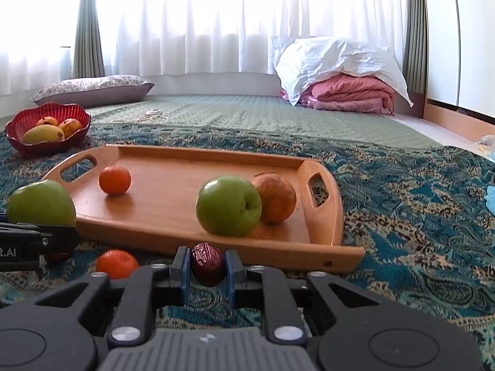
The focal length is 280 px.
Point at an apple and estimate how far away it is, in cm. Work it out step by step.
Position in the image: (229, 202)
Edge pixels: (196, 202), (261, 208)
Size in the image = sqrt((261 - 196)^2 + (208 - 202)^2) = 65 px
True size ≈ 5.8 cm
Distance from the camera = focal length * true size / size in the image = 280 * 5.8 / 65 = 25.0 cm
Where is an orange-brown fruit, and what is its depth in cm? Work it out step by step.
Position in the image: (279, 197)
Edge pixels: (270, 173), (282, 222)
Size in the image = sqrt((282 - 270)^2 + (222 - 173)^2) = 50 px
True size ≈ 5.0 cm
Distance from the camera = focal length * true size / size in the image = 280 * 5.0 / 50 = 28.0 cm
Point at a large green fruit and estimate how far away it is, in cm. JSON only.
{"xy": [44, 202], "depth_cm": 17.3}
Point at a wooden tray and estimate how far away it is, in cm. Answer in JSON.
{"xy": [154, 217], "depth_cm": 29.4}
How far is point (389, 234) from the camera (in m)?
0.260
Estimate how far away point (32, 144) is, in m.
0.523
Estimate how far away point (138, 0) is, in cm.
154.8
